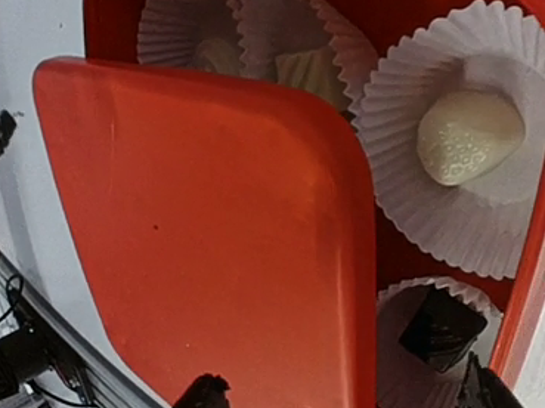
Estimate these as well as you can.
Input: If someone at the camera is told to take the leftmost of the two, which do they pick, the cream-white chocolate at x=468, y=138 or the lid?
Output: The lid
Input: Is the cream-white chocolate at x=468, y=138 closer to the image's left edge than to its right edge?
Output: No
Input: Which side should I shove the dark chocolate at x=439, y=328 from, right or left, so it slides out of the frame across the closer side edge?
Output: Left
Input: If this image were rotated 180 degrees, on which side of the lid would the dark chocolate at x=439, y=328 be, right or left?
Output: Left
